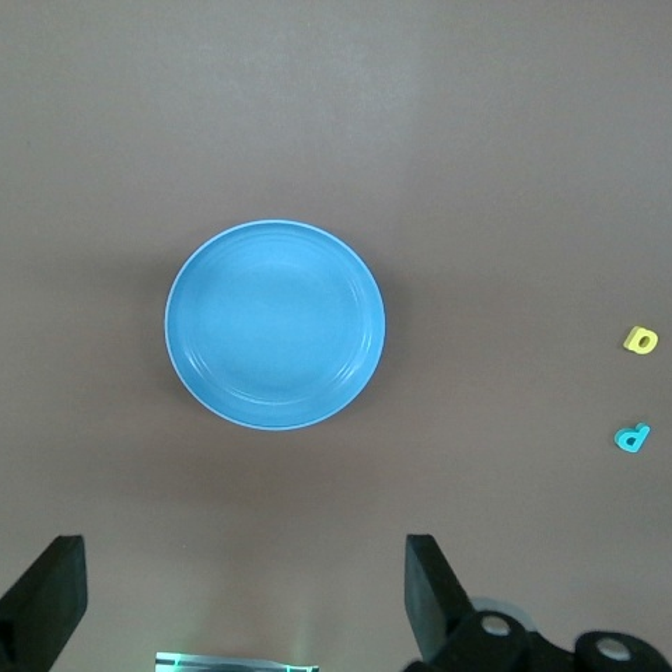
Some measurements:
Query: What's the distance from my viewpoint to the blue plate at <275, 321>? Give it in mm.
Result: Close to 505 millimeters.
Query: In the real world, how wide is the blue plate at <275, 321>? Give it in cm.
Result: Just about 19.7 centimeters.
